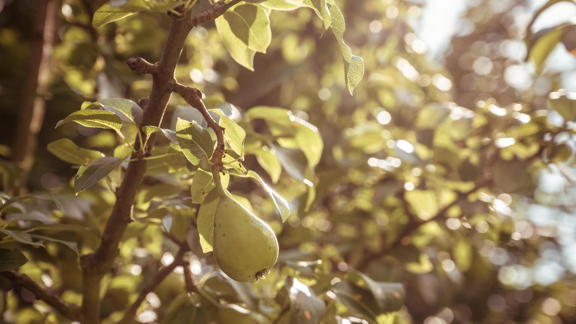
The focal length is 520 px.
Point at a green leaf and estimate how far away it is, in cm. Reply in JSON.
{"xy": [94, 119], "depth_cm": 49.2}
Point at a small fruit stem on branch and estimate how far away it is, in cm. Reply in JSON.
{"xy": [200, 106], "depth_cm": 47.5}
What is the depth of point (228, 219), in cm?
44.9
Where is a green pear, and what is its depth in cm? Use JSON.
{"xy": [242, 242], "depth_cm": 44.3}
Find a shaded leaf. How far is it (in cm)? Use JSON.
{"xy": [244, 32], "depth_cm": 53.9}
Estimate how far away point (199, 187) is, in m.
0.495
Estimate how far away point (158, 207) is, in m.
0.585
